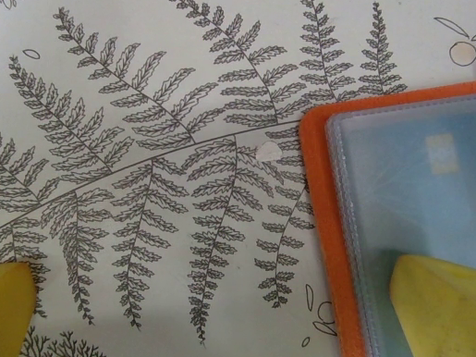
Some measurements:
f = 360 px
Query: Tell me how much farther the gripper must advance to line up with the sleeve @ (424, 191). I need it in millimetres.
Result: 15 mm
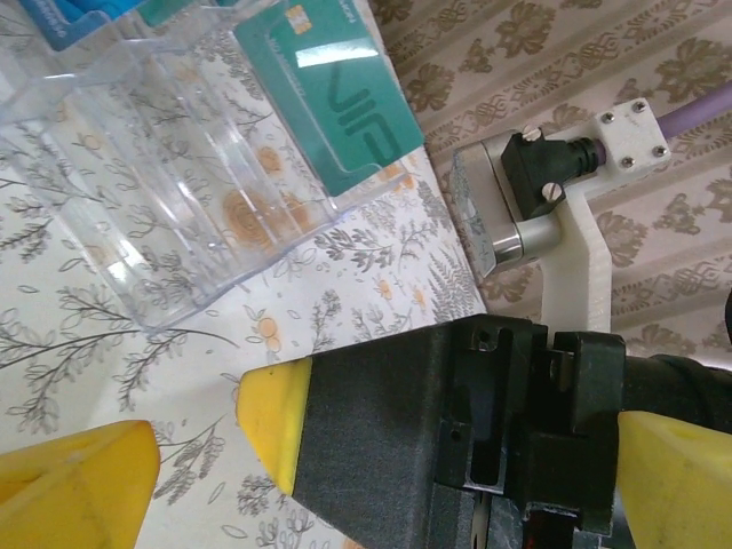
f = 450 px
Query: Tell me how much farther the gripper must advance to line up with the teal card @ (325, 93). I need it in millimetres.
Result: 149 mm
